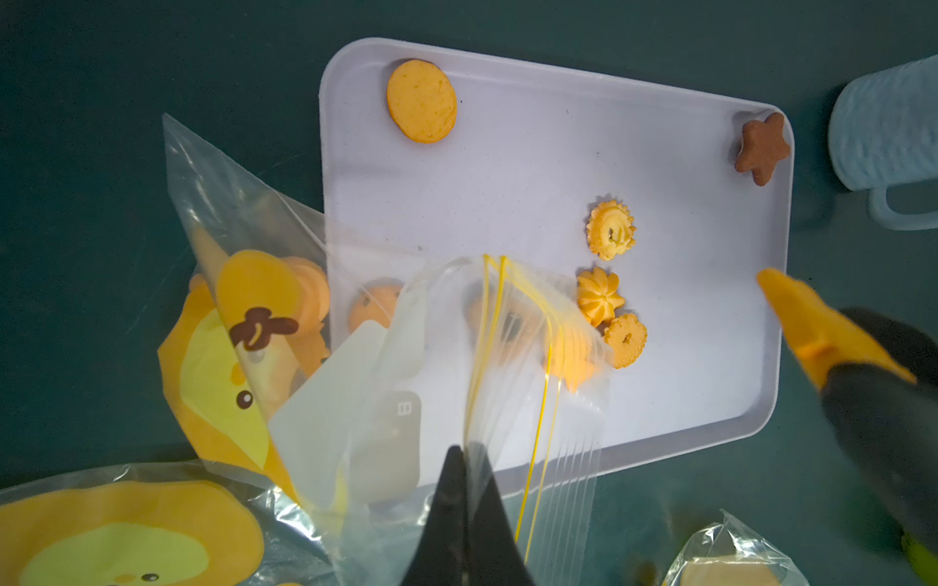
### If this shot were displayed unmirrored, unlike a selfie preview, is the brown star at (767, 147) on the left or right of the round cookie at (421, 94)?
Right

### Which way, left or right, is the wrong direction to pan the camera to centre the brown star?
Left

